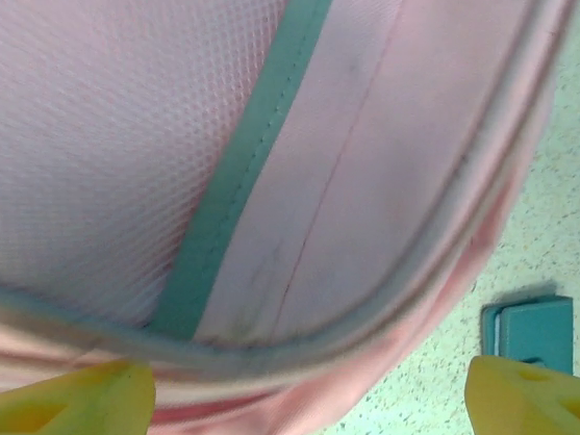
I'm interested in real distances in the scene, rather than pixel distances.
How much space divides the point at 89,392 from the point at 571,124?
370 millimetres

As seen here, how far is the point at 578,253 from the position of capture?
32.6 cm

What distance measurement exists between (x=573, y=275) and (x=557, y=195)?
70 mm

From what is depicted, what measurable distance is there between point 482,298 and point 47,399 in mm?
288

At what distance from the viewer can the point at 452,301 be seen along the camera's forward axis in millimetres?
273

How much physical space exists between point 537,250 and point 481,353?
9.2 centimetres

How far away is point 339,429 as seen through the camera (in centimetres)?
25.4

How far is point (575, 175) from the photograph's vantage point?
1.051 feet

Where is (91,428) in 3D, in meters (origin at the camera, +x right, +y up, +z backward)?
(-0.034, -0.036, -0.069)

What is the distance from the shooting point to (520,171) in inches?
11.04

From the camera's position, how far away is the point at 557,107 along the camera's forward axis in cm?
30.9

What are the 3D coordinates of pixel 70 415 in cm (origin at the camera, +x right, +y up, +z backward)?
(-3.6, -3.2, -6.6)

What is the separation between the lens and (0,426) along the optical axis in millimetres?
68

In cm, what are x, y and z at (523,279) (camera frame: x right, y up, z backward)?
(18.0, -4.8, -30.5)

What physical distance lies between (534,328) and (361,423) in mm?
150

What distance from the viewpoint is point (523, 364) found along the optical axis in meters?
0.082

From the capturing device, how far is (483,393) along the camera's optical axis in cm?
8.4
